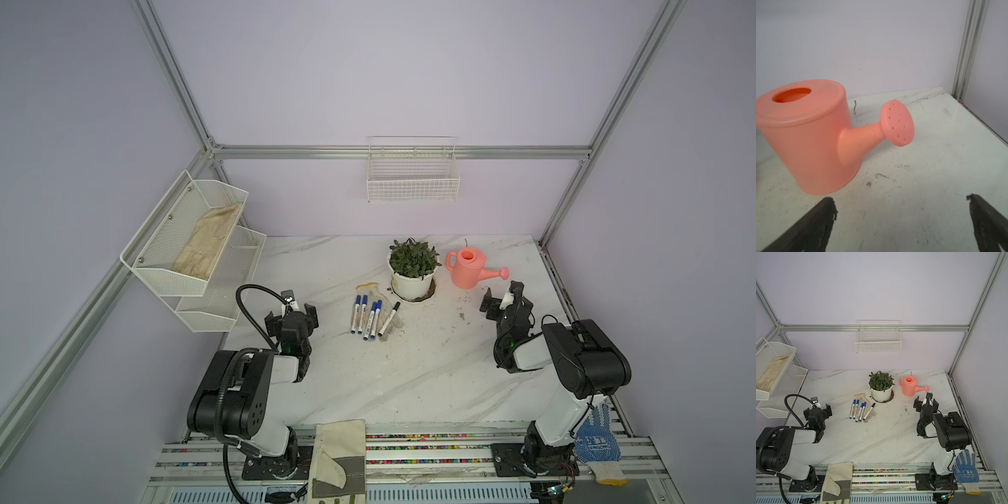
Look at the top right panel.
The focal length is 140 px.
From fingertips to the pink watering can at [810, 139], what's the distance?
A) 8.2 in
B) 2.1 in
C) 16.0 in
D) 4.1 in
D
